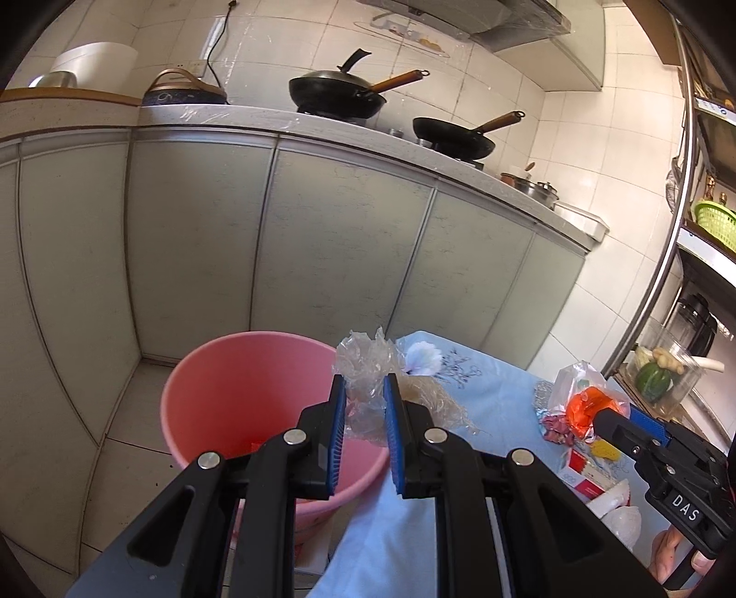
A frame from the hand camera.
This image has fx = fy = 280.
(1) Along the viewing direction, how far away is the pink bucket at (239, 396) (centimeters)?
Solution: 32.9
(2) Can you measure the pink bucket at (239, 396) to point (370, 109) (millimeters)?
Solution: 832
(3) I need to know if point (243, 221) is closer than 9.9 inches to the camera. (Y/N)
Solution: N
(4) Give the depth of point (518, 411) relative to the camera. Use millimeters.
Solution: 335
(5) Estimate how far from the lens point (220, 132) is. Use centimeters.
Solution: 46.7
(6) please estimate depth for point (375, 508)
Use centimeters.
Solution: 18.6
